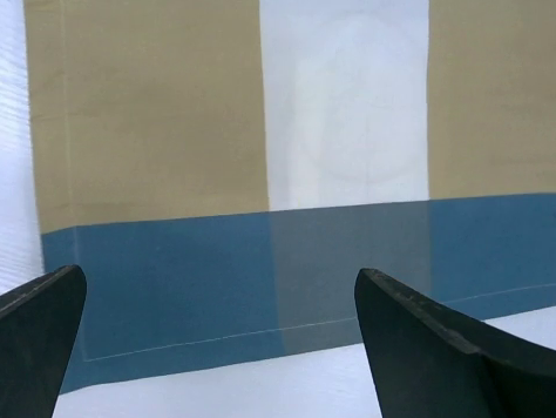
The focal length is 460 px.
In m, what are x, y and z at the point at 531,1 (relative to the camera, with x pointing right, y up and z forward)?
(0.210, 0.172, 0.403)

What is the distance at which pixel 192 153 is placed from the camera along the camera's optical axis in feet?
1.014

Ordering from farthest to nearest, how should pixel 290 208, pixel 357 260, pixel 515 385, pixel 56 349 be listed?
pixel 357 260, pixel 290 208, pixel 56 349, pixel 515 385

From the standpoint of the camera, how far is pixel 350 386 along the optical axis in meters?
0.372

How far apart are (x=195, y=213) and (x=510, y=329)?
310mm

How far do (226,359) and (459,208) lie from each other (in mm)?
227

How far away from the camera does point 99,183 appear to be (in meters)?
0.287

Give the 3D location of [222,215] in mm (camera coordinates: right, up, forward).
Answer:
(-39, -5, 321)

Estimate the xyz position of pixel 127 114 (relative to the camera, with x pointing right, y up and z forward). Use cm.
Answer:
(-9.7, 6.1, 29.0)

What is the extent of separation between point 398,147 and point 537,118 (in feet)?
0.466

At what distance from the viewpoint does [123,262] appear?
0.298 meters

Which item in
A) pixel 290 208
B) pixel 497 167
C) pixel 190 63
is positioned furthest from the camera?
pixel 497 167

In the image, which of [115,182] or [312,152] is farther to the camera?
[312,152]

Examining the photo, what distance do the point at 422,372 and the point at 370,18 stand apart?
1.008 ft

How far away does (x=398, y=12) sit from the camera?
357mm

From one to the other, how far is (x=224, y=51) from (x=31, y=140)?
138 mm

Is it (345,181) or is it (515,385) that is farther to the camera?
(345,181)

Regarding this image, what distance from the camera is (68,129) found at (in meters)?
0.278

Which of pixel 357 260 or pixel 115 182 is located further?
pixel 357 260

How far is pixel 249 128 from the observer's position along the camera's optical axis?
0.322 m

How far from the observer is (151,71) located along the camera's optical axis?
0.294m

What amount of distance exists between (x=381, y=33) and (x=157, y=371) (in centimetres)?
29.6

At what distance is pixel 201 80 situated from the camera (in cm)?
30.6
